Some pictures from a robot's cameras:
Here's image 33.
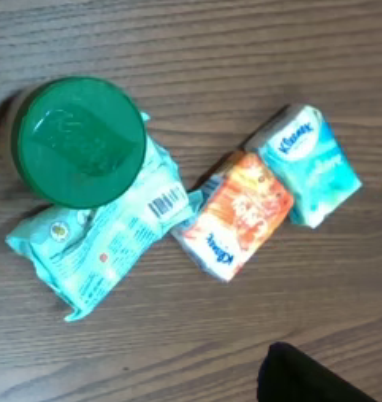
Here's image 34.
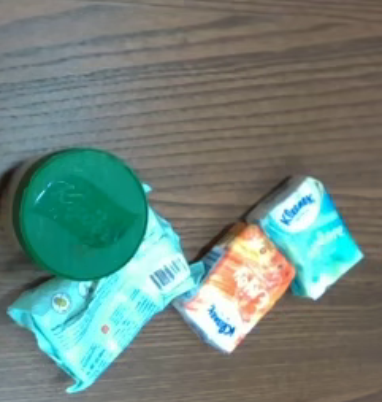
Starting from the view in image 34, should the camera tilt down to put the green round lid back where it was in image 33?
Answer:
Yes.
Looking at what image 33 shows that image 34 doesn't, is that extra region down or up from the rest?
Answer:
Down.
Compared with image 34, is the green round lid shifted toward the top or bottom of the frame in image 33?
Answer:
Top.
